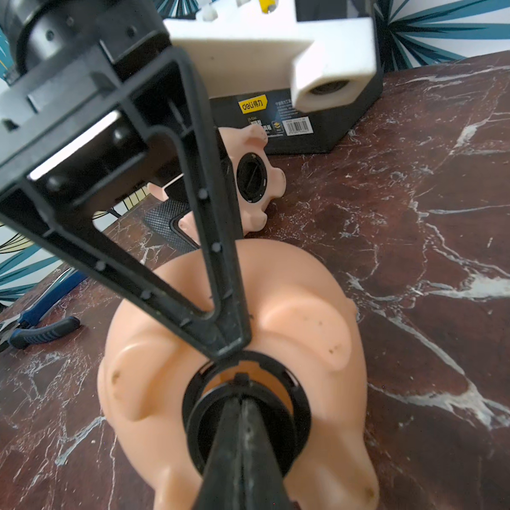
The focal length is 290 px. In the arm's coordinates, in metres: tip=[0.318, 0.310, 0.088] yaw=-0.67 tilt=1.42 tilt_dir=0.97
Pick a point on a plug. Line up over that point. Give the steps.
Plug: at (205, 425)
Going straight down, the gripper lands at: (240, 414)
Gap right in the picture ≈ -0.005 m
Gap up in the picture ≈ -0.008 m
Picture right, in the arm's axes = (cos(yaw), sin(yaw)) = (cos(-0.67), sin(-0.67)) = (0.784, -0.621)
Picture up, in the arm's axes = (-sin(yaw), cos(yaw)) = (0.621, 0.784)
Move = gap right × picture right + gap up × picture up = -0.005 × (0.784, -0.621) + (-0.008) × (0.621, 0.784) = (-0.009, -0.003) m
Goal = tip + move = (0.318, 0.310) + (-0.009, -0.003) = (0.309, 0.307) m
Distance to move = √((-0.009)² + (-0.003)²) = 0.009 m
Lined up to begin with (within 0.02 m)? 0.009 < 0.02, so yes
